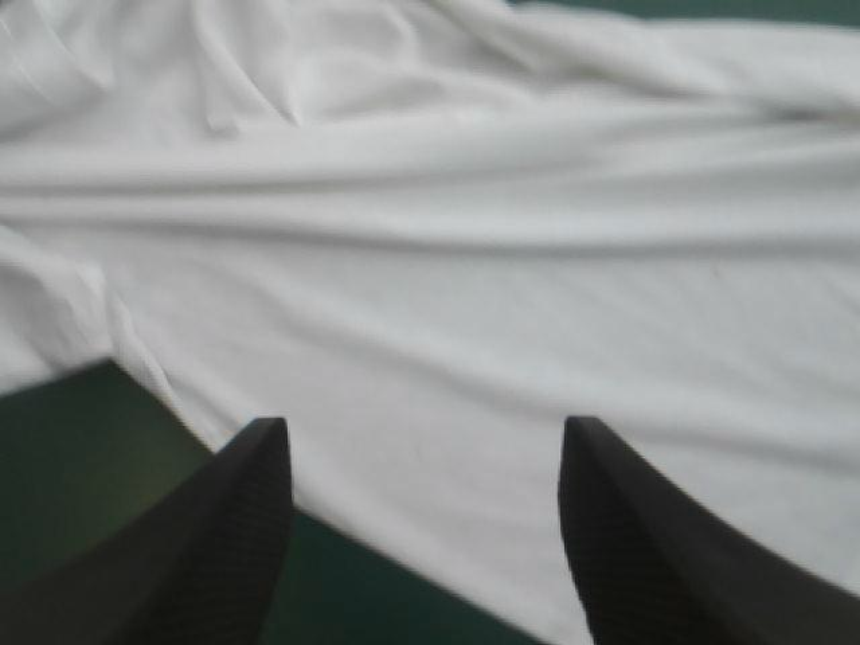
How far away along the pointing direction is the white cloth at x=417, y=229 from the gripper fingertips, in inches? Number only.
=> 7.8
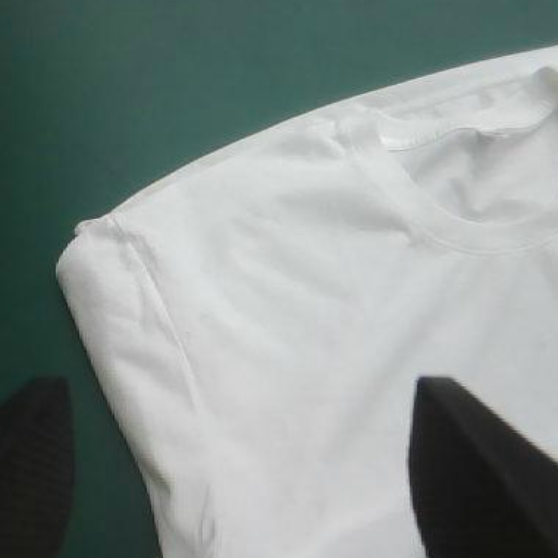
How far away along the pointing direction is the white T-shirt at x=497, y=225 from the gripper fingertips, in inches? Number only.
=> 12.5
